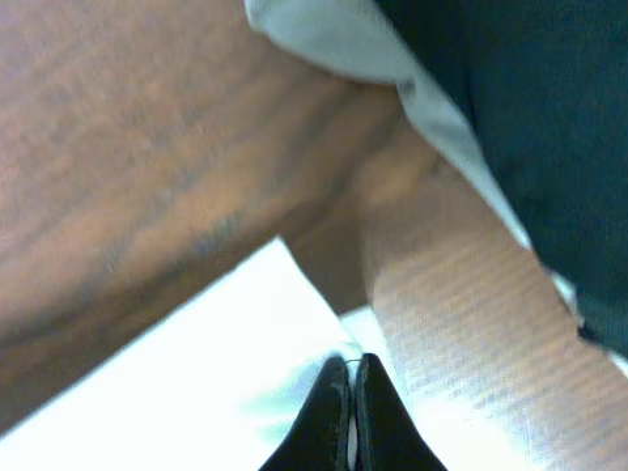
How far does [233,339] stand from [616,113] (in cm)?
14.9

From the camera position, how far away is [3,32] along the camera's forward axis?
0.602ft

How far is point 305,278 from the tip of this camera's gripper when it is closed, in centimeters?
7.0

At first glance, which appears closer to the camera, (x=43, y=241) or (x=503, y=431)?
(x=503, y=431)

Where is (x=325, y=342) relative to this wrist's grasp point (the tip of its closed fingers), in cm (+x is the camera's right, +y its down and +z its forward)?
(-0.4, 0.5, 6.4)

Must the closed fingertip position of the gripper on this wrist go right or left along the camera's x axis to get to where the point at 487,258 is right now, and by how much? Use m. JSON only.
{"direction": "right", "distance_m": 0.058}

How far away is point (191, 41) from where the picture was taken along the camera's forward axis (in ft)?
0.559

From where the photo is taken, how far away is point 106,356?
0.609ft

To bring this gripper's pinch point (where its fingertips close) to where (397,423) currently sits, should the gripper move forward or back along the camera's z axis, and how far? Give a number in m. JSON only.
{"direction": "back", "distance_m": 0.031}

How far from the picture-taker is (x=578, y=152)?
0.123 metres

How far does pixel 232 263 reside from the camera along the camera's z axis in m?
0.174

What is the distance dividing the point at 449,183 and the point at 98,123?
142mm

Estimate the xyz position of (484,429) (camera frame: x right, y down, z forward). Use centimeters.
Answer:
(6.7, 7.6, 16.1)

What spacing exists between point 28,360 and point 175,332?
74 mm

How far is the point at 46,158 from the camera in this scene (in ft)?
0.604

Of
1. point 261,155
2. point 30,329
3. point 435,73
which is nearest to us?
point 435,73

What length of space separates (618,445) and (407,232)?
0.116 metres

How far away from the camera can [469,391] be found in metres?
0.161

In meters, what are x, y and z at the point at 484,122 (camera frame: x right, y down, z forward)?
(0.057, -0.038, 0.137)

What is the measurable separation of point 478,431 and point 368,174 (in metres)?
0.109

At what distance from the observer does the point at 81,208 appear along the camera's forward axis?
183 millimetres

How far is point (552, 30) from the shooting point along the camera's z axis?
0.120m

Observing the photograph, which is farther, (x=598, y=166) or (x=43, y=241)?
(x=43, y=241)

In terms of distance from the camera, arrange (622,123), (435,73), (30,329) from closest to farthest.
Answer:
(622,123)
(435,73)
(30,329)

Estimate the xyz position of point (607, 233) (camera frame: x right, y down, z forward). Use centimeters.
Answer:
(9.0, -0.1, 12.2)

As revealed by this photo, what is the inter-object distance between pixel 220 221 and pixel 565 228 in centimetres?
12.6

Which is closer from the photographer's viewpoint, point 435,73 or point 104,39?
point 435,73
